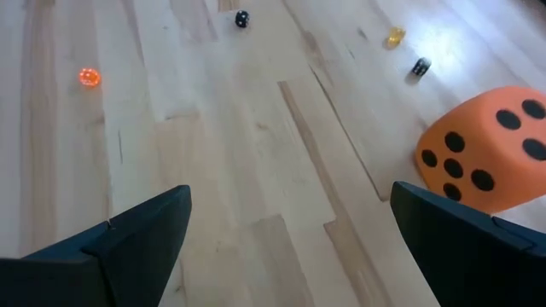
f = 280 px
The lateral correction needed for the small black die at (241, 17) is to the left.
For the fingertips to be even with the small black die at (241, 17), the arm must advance 26.9 cm.
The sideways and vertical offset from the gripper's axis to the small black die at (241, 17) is 4.6 cm to the left and 9.0 cm up.
